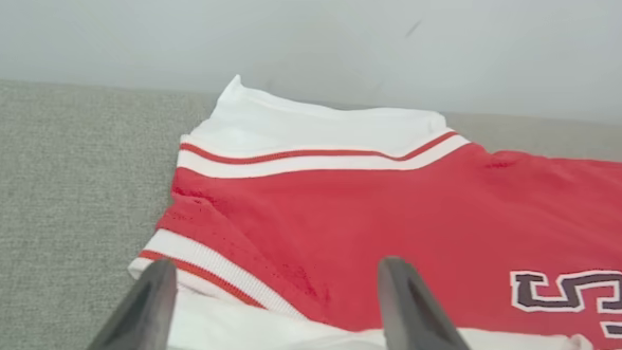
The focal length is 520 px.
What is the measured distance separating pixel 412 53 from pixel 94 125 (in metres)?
0.334

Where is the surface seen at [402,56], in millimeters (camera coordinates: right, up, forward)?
(85, 109, 512)

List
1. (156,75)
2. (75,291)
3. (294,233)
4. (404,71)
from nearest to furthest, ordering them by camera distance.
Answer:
(75,291) < (294,233) < (156,75) < (404,71)

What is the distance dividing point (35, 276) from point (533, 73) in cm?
52.9

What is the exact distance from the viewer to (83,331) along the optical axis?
159 millimetres

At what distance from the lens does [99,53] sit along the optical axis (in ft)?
1.412

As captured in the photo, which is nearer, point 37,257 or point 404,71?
point 37,257

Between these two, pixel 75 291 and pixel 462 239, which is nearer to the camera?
pixel 75 291

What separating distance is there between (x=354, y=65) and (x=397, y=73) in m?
0.046

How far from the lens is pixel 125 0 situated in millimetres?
414

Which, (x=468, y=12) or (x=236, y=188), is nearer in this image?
(x=236, y=188)

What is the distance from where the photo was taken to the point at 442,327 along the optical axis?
8.5cm

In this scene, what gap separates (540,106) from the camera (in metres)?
0.590

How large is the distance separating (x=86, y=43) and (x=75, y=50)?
10 millimetres

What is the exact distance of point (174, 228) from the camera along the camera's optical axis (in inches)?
7.98

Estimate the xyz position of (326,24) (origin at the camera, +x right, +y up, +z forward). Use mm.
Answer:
(12, 129, 473)

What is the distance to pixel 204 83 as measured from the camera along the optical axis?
18.53 inches

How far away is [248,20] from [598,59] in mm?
374

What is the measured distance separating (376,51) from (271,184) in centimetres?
28.7

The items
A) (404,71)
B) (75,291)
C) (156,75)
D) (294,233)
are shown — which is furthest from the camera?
(404,71)

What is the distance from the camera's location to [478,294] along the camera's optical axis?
226 millimetres

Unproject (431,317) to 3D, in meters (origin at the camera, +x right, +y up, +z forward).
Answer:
(0.021, -0.025, 0.087)

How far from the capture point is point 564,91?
23.14 inches
